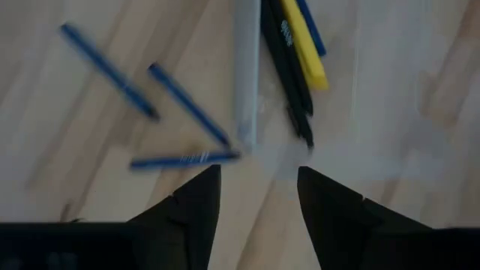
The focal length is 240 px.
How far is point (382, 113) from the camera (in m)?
0.255
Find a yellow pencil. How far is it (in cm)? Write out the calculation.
Pixel: (304, 45)
Edge pixels: (295, 47), (313, 41)
Size in pixels = sqrt((313 - 295)^2 + (47 - 41)^2) = 19 px
True size: about 1.6 cm
Depth = focal length * true size / size in pixels = 240 * 1.6 / 19 = 20.2 cm
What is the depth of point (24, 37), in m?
0.163
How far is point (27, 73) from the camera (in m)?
0.165
